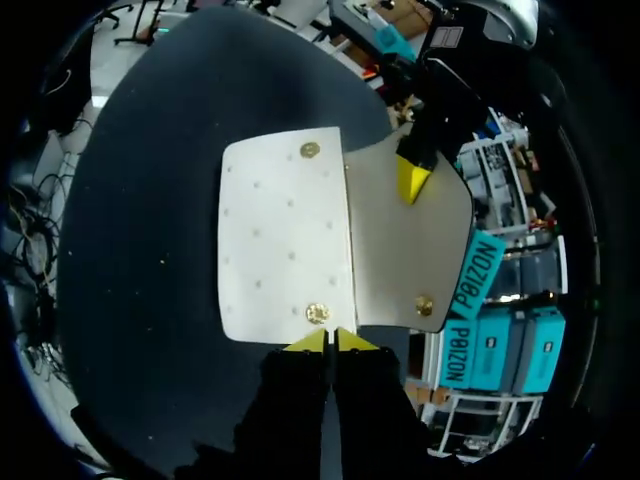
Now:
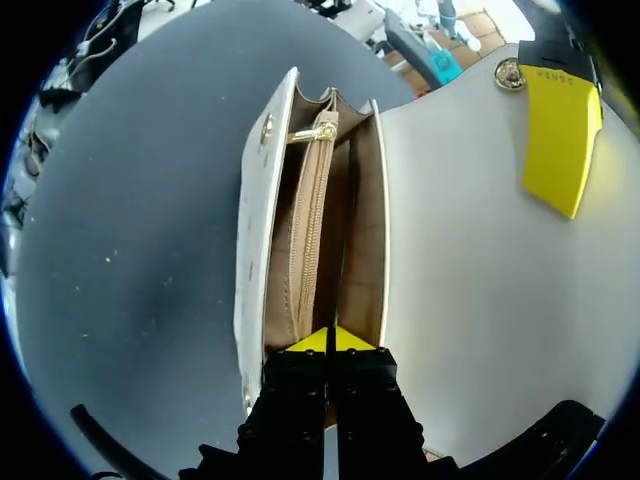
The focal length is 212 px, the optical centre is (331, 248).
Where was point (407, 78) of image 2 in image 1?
[352, 53]
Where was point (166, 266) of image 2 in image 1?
[209, 255]
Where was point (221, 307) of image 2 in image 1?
hidden
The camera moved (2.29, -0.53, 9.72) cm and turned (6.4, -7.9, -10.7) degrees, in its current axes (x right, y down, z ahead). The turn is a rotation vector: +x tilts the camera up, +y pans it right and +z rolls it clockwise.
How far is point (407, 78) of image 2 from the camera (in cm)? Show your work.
Match in image 1: (352, 53)
Lens distortion: too large to triangulate
Depth: about 210.3 cm
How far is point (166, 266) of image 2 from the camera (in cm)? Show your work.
Match in image 1: (209, 255)
Lens distortion: too large to triangulate
Depth: about 13.3 cm
